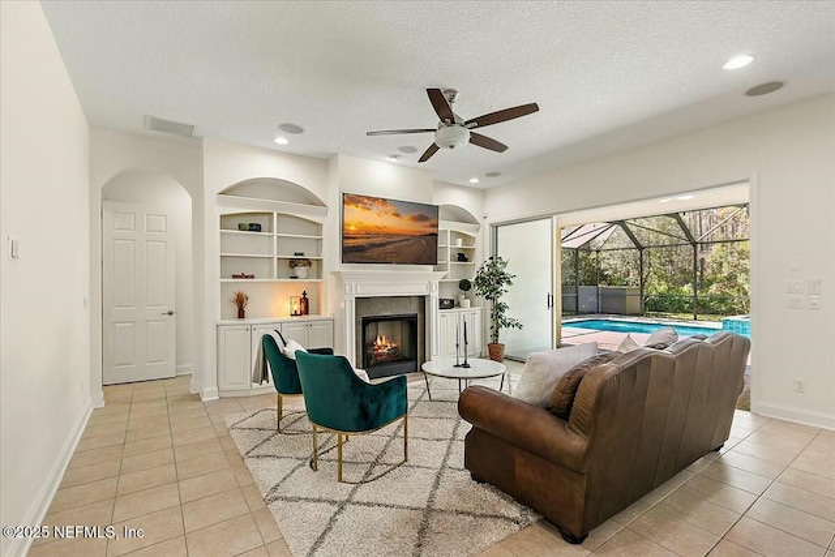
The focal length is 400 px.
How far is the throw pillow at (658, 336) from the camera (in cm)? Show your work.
Edge pixels: (645, 340), (678, 337)
Physical span: about 23.5 cm
Apparent span = sqrt((678 - 645)^2 + (340 - 337)^2) = 33 px
Distance = focal length * physical span / apparent span = 400 * 23.5 / 33 = 284.8 cm
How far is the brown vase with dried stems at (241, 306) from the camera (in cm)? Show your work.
Edge pixels: (242, 291), (238, 318)
Physical span: about 34.9 cm
Apparent span = sqrt((242 - 238)^2 + (318 - 291)^2) = 27 px
Distance = focal length * physical span / apparent span = 400 * 34.9 / 27 = 517.0 cm
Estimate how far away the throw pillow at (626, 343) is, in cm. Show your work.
Edge pixels: (616, 351), (633, 338)
Physical span: about 14.4 cm
Apparent span = sqrt((633 - 616)^2 + (351 - 338)^2) = 21 px
Distance = focal length * physical span / apparent span = 400 * 14.4 / 21 = 274.3 cm
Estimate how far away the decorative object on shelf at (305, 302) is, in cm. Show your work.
Edge pixels: (304, 290), (305, 315)
Physical span: about 34.4 cm
Apparent span = sqrt((305 - 304)^2 + (315 - 290)^2) = 25 px
Distance = focal length * physical span / apparent span = 400 * 34.4 / 25 = 550.4 cm
